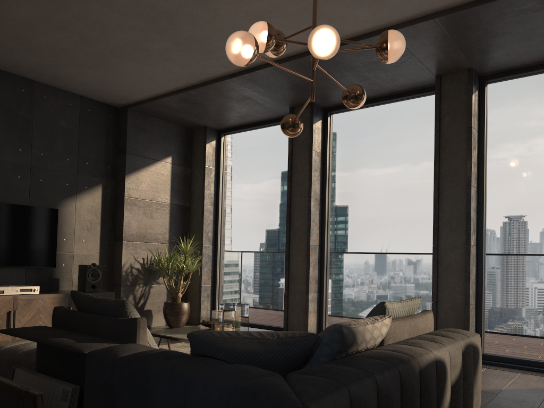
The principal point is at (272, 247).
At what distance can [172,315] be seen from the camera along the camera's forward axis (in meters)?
6.42

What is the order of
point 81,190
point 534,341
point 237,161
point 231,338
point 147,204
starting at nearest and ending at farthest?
point 231,338 < point 534,341 < point 81,190 < point 147,204 < point 237,161

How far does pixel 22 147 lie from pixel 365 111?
412 centimetres

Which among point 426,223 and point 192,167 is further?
point 192,167

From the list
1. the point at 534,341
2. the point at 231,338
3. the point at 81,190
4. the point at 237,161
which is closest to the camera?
the point at 231,338

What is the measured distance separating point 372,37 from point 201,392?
3.72m

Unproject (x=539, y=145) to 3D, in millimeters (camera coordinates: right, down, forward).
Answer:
(2645, -1001, 4640)

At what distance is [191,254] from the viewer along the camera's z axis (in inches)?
266

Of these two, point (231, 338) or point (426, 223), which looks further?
point (426, 223)

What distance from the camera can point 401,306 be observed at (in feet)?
8.85

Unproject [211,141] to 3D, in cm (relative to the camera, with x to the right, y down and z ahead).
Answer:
(-92, -162, 718)

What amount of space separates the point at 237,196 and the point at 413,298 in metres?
4.53

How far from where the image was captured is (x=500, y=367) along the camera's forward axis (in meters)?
4.62

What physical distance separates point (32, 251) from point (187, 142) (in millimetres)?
2835

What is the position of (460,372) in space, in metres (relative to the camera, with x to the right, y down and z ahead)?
(0.97, 0.64, 2.41)

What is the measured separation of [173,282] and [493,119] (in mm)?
4447

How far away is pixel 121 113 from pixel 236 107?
163cm

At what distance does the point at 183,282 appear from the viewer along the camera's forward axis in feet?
23.5

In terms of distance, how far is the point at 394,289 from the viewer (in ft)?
18.0

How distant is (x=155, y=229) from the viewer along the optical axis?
22.1 ft

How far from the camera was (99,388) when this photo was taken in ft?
6.15

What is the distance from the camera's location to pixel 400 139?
553 centimetres

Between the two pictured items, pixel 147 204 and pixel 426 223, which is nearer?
pixel 426 223
